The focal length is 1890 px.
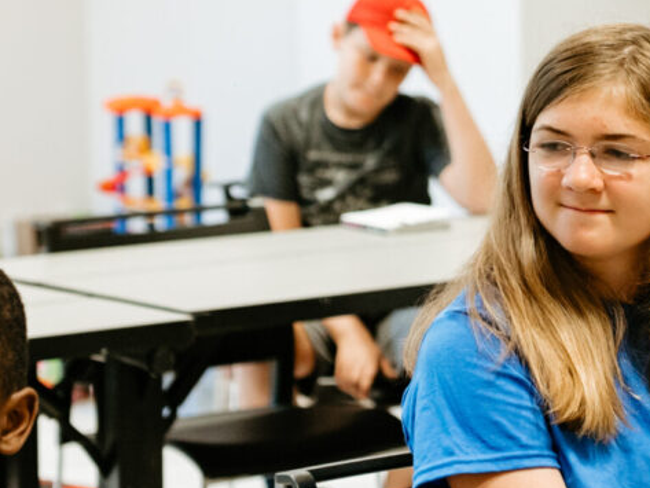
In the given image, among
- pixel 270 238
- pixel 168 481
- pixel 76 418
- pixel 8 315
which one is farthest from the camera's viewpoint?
pixel 76 418

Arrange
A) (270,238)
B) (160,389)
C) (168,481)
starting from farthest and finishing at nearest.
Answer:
(168,481)
(270,238)
(160,389)

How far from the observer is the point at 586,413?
1688 mm

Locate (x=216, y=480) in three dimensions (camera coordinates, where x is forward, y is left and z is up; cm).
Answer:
(329, 19, -41)

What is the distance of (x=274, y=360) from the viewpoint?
150 inches

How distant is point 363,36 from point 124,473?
1474 mm

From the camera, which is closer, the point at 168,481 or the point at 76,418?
the point at 168,481

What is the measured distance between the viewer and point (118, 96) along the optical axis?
6632 mm

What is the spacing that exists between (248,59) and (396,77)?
2.46 m

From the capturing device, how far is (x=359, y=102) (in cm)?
414

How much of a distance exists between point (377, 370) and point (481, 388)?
2006mm

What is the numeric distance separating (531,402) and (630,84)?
1.07 ft

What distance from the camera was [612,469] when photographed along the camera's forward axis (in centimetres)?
172

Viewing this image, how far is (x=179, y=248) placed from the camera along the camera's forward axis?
3.59 metres

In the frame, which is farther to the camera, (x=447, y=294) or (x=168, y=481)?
(x=168, y=481)

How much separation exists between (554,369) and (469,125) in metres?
2.46

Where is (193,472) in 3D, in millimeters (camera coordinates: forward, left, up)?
(5071, 349, -607)

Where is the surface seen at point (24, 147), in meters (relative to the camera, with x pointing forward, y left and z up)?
(6.53, 1.01, 0.32)

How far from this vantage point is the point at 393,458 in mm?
1851

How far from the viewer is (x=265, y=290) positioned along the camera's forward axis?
2971 millimetres

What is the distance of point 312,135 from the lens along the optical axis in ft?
13.8

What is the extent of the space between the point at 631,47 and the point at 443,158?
2433mm

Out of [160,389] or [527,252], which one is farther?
[160,389]
